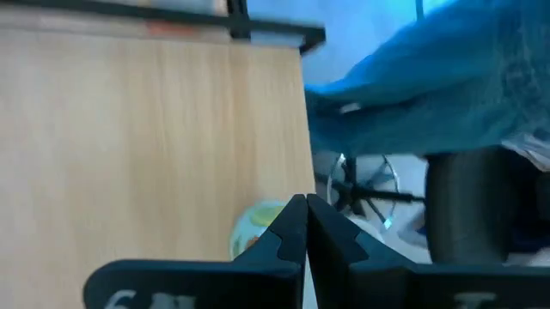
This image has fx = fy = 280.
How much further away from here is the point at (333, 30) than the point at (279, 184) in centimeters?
131.0
